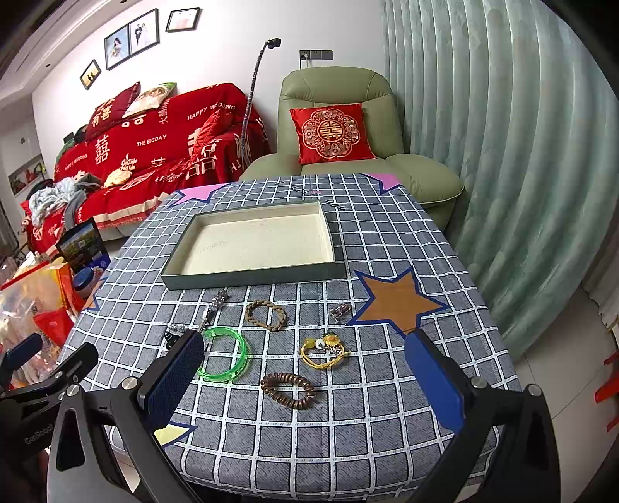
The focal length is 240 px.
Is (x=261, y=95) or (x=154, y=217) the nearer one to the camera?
(x=154, y=217)

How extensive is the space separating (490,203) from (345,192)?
62.2cm

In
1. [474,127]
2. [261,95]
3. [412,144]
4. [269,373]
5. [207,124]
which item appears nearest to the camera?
[269,373]

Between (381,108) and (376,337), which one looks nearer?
(376,337)

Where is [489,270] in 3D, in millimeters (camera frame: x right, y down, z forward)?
(734, 23, 723)

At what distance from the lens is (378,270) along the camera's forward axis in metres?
0.380

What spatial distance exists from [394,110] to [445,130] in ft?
1.438

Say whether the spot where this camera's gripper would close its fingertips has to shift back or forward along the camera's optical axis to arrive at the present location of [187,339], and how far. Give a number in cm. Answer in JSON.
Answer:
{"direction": "back", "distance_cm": 3.6}

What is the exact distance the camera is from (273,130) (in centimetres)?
164.3

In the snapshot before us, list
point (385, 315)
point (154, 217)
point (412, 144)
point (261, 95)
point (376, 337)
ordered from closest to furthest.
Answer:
point (376, 337) → point (385, 315) → point (154, 217) → point (412, 144) → point (261, 95)

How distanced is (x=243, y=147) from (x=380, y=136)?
784 millimetres

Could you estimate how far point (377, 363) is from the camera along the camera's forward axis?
261 millimetres

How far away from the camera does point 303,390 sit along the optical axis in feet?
0.795

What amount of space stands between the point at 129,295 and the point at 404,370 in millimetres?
474

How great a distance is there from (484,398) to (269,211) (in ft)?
1.667

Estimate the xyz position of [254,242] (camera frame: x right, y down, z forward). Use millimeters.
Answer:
(-93, -42, 453)

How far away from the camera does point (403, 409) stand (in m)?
0.213

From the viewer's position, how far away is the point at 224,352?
283mm

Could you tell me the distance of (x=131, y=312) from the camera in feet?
1.104

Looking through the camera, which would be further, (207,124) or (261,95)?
(261,95)

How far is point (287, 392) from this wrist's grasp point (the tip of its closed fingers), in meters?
0.157

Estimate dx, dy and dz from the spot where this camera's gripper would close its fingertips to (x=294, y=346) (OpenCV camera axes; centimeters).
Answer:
(-1.1, 6.7, 15.8)

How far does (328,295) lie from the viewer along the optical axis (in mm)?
348

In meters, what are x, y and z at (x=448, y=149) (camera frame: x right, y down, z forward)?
(0.752, -0.592, 0.956)

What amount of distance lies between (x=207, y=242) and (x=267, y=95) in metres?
1.628

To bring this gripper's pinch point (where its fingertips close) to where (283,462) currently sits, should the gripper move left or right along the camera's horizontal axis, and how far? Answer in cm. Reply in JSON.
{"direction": "left", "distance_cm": 2.1}

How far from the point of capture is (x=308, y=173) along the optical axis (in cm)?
105.1
